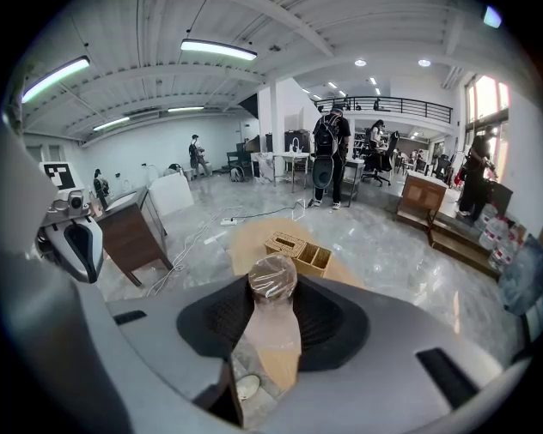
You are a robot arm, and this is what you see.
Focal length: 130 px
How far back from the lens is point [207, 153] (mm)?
5352 mm from the camera.

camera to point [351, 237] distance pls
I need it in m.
It's roughly 1.491 m from the lens.

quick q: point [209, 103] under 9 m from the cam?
yes

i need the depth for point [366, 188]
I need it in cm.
Around 218.8 cm.

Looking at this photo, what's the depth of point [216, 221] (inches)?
The camera is 77.7 in from point [216, 221].

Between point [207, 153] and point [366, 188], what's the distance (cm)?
Roughly 627.5 cm.

